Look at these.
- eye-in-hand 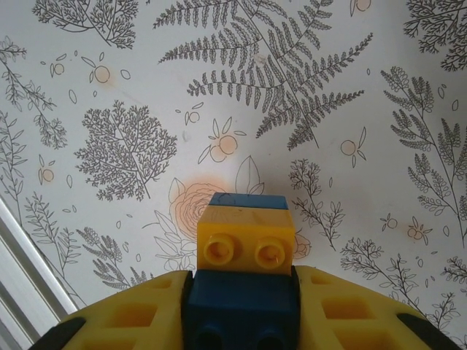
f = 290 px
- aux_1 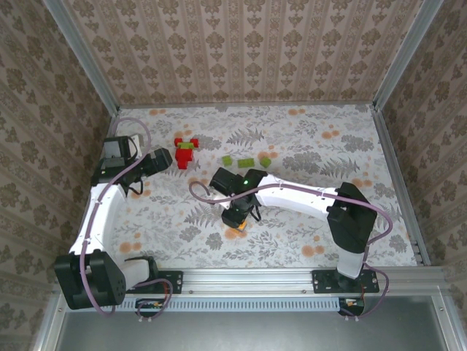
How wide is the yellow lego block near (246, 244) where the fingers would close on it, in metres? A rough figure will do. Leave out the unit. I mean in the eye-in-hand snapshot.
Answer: 0.03
